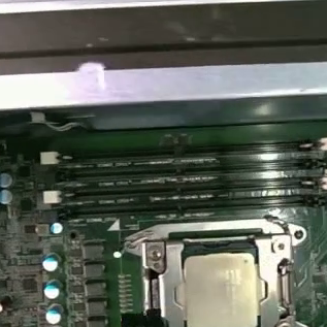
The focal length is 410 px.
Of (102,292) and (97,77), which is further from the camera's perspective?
(102,292)

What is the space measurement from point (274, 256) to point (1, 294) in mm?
152

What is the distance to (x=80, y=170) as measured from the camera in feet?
0.727

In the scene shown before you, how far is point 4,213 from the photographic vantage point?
0.219 meters

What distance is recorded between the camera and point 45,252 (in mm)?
221

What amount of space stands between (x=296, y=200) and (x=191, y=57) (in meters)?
0.175

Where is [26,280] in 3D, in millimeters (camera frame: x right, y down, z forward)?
(-76, 65, 219)

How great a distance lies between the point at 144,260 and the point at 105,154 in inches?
2.44

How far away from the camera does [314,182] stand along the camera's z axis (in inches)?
9.17

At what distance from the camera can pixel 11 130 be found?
0.681 feet

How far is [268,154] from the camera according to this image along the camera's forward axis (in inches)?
9.26

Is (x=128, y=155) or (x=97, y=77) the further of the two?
(x=128, y=155)

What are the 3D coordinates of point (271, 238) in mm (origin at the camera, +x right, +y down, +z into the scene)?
(59, 41, 231)

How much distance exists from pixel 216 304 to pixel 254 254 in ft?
0.112

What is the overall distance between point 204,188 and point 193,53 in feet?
0.506

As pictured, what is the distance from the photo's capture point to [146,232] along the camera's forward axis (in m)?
0.227

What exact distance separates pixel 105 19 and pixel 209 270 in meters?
0.173

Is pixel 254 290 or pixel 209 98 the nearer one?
pixel 209 98

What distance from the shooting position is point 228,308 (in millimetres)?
225

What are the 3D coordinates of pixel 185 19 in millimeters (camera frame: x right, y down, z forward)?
(4, -28, 80)

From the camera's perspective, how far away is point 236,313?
226mm
